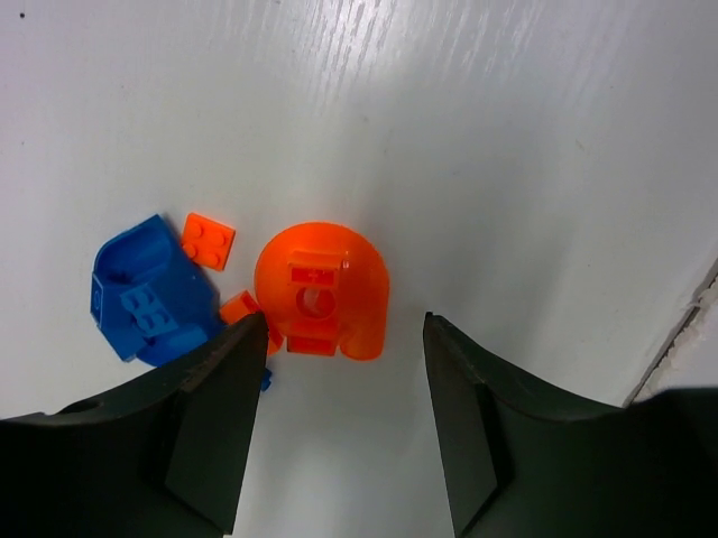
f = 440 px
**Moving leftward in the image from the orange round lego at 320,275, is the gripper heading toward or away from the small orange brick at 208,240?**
Toward.

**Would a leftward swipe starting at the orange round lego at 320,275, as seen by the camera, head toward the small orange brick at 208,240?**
Yes.

